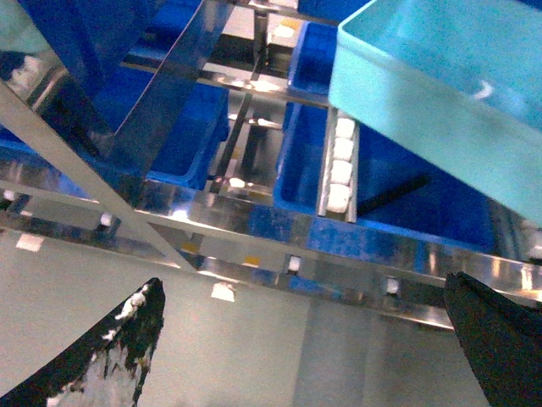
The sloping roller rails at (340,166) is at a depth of 40.2 centimeters.
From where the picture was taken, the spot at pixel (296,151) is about 74.2 centimeters away.
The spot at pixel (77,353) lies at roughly 6.9 centimeters from the camera.
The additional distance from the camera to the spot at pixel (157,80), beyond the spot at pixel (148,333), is 28.9 centimeters.
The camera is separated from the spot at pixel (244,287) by 91.6 centimeters.
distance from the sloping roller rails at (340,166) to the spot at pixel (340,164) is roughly 0.5 centimeters
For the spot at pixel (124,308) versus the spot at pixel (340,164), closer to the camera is the spot at pixel (124,308).
